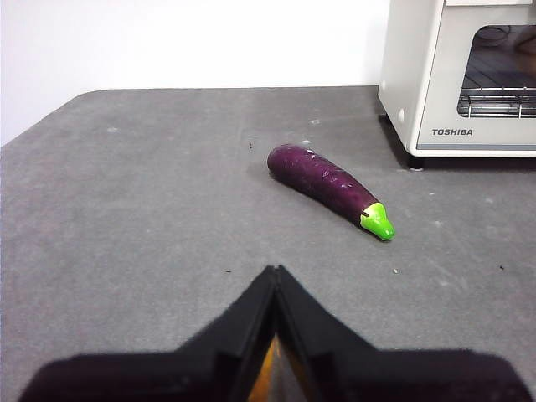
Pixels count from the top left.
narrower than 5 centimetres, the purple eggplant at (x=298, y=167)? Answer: yes
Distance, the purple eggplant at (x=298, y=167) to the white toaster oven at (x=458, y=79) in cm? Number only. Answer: 17.5
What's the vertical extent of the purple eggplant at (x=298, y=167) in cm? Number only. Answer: 3.8
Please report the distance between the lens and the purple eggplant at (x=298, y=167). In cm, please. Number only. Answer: 38.7
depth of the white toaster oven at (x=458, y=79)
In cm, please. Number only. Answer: 36.9
